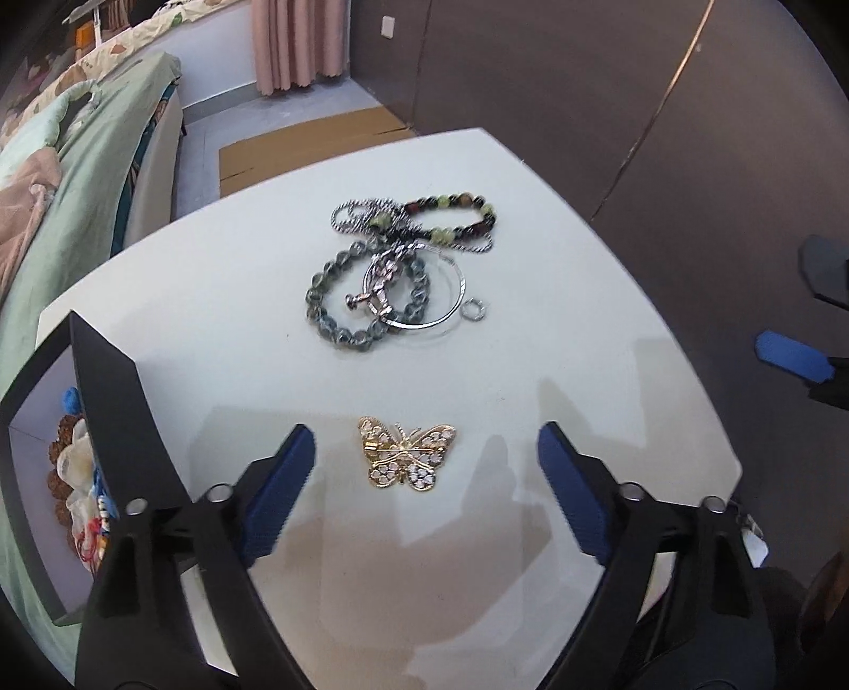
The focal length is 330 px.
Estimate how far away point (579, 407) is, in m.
0.154
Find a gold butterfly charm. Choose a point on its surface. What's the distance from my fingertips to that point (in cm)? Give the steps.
Where the fingertips would meet: at (424, 425), depth ≈ 13.1 cm
Gold butterfly charm: at (399, 458), depth ≈ 13.5 cm
Ahead = object depth - fingertip depth = 13.5 - 13.1 = 0.4 cm
Right of the fingertips ≈ -1.1 cm
Down from the fingertips ≈ 1.6 cm
Total distance = √(ahead² + right² + down²) = √(0.4² + (-1.1)² + 1.6²) = 2.0 cm
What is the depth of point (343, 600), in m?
0.104
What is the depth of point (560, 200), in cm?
22.2
